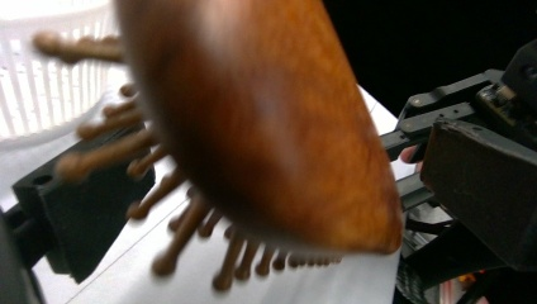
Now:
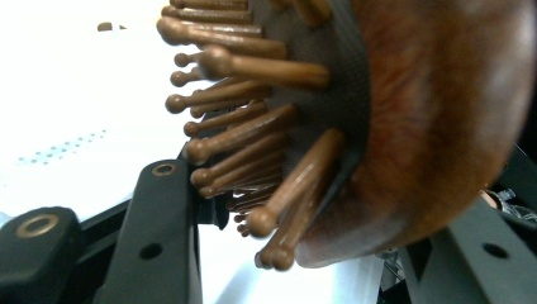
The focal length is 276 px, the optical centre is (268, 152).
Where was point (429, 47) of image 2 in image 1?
moved
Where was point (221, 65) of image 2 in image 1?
moved
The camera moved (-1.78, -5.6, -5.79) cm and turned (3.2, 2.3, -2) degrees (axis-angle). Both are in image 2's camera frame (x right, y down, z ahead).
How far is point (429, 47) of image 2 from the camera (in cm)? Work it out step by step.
In image 1: it moved, so can't triangulate
Depth ≈ 3.9 cm
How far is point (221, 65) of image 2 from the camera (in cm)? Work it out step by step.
In image 1: it moved, so can't triangulate
Depth ≈ 5.5 cm
